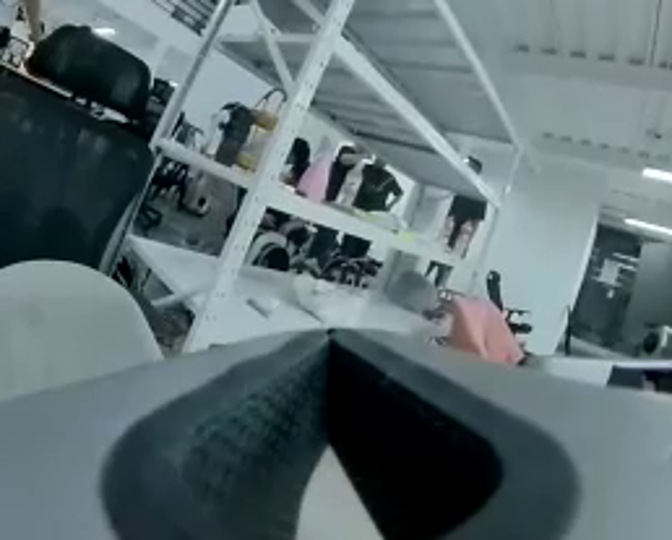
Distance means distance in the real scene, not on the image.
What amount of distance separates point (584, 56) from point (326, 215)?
2.886 meters

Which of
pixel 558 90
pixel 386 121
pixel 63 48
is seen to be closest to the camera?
pixel 63 48

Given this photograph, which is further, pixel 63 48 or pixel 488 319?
pixel 488 319

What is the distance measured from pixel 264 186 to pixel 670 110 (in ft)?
12.530

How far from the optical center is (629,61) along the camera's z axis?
7.545ft

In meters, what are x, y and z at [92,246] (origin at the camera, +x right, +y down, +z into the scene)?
(-0.659, -0.029, 0.974)

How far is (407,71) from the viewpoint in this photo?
71.59 inches

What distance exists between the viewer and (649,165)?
3500 millimetres

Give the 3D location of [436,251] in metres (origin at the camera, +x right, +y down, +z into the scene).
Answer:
(0.457, -0.072, 1.789)

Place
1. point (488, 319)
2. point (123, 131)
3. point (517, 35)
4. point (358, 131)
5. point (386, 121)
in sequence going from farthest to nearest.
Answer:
1. point (517, 35)
2. point (488, 319)
3. point (358, 131)
4. point (386, 121)
5. point (123, 131)

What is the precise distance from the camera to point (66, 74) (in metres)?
0.797

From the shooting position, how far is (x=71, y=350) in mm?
540

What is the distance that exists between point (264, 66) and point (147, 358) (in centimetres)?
111.6

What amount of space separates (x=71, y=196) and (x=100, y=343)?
1.819ft

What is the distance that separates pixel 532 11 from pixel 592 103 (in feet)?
4.855

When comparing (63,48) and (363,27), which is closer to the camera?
(63,48)

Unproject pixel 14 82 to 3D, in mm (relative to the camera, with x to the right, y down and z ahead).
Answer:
(-829, -411, 730)

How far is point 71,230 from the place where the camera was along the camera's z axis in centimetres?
92.6

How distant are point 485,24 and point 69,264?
327.5cm

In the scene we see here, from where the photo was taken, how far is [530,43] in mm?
2619

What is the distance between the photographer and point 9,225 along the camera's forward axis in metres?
0.812

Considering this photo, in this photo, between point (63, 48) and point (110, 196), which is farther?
point (110, 196)

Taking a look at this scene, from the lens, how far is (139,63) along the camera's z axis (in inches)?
35.66
